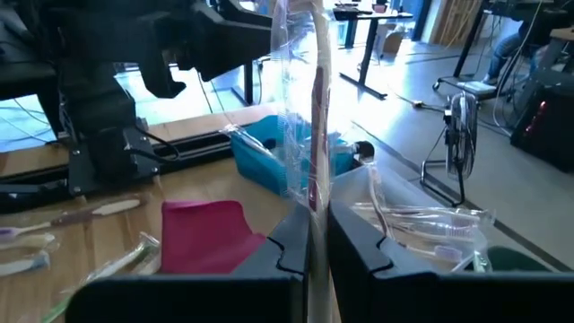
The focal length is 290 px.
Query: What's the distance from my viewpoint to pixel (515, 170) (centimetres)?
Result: 214.8
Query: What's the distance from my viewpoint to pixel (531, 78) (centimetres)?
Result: 238.7
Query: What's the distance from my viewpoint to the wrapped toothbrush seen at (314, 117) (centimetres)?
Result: 10.7
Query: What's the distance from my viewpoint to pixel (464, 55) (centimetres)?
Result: 335.5
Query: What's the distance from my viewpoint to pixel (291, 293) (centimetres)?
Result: 3.5
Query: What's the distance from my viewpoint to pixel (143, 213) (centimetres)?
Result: 42.1
